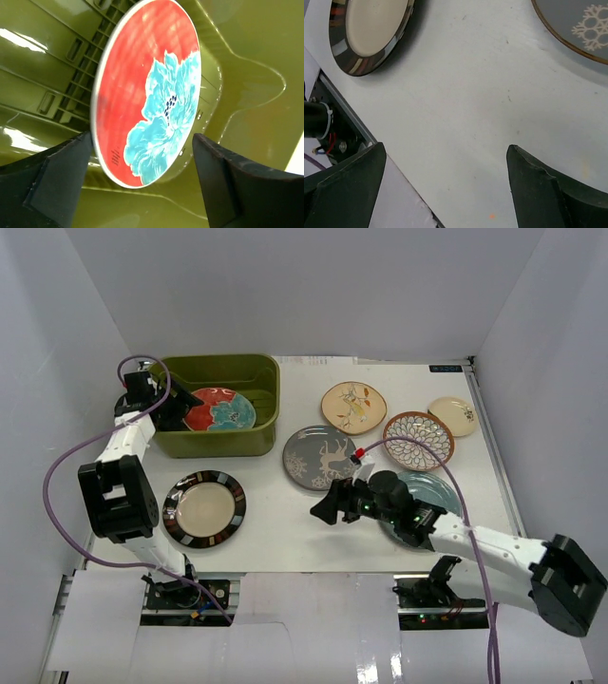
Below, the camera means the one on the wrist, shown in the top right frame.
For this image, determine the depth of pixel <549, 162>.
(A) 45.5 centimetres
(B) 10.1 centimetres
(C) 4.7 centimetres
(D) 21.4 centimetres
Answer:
(D) 21.4 centimetres
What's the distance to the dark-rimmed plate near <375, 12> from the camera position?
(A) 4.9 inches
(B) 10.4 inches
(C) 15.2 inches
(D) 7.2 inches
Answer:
(C) 15.2 inches
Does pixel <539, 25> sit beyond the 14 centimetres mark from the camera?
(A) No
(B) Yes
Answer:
(B) Yes
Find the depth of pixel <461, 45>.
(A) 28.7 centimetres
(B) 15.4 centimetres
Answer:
(A) 28.7 centimetres
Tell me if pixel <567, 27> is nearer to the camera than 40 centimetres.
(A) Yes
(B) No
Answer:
(A) Yes
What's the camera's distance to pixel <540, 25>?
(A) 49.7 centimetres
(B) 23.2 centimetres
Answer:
(B) 23.2 centimetres
